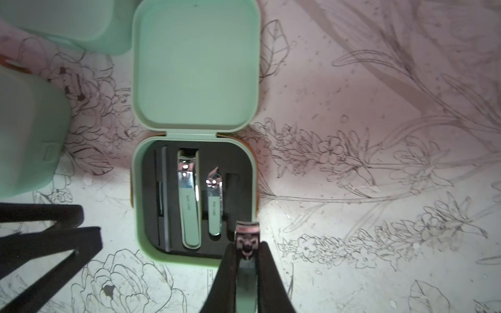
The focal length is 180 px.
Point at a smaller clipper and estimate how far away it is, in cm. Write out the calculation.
Pixel: (214, 179)
Edges: (213, 169), (217, 236)
Size in pixels = √((217 − 213)² + (236 − 169)²) = 67 px
True size ≈ 5.7 cm
Depth = focal length × true size ÷ size in pixels = 180 × 5.7 ÷ 67 = 15.3 cm
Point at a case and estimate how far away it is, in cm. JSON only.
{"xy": [195, 39], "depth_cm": 15.1}
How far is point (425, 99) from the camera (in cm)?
14.0
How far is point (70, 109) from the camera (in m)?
0.172
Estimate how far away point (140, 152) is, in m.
0.152
